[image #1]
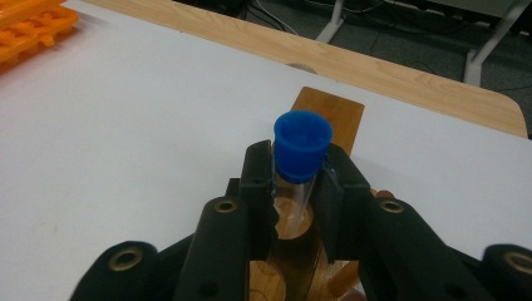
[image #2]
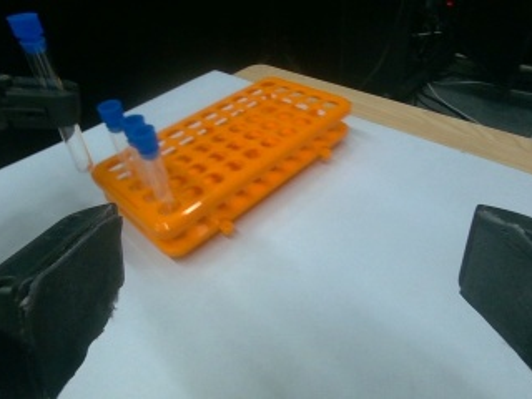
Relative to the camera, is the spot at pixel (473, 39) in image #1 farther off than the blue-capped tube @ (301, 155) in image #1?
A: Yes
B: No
A
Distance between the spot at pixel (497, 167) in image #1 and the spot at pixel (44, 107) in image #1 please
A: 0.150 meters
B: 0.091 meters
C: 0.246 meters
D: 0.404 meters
D
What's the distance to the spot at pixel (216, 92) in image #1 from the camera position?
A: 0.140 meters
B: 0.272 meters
B
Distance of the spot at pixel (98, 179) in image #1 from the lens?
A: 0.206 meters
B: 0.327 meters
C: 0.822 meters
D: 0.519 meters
A
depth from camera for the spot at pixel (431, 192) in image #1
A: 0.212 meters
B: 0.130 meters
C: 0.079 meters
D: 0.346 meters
A
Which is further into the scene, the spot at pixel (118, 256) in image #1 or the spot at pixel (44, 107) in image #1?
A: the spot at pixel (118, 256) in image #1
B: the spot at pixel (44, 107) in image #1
B
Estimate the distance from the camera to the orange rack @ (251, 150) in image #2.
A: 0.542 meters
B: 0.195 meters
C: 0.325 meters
C
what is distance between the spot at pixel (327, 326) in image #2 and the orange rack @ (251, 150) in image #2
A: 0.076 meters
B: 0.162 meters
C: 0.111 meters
B
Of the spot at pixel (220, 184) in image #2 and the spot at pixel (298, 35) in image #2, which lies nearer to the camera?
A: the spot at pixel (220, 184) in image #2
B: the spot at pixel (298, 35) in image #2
A
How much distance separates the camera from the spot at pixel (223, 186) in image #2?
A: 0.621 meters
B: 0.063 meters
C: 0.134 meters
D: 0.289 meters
D
